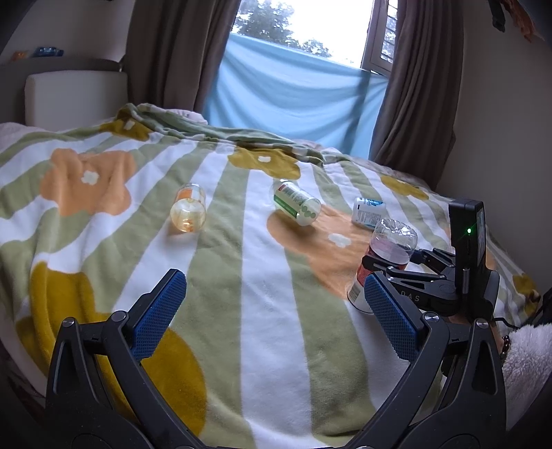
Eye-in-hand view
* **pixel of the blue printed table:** Blue printed table not found.
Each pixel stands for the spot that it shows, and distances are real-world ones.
* **line length the spot at pixel 179,95 to the spot at pixel 219,123:** 0.335 m.
* **flowered striped blanket visible:** Yes.
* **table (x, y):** Table not found.
